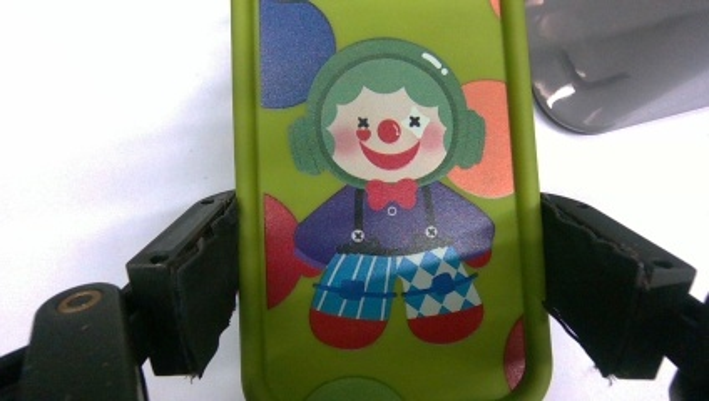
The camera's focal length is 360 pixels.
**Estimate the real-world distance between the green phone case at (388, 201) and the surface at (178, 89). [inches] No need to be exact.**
4 inches.

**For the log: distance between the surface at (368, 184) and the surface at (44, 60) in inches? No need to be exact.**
6 inches.

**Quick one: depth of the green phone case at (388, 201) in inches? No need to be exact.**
3 inches.

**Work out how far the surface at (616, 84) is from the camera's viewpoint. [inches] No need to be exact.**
6 inches.

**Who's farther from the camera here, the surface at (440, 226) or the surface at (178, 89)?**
The surface at (178, 89).

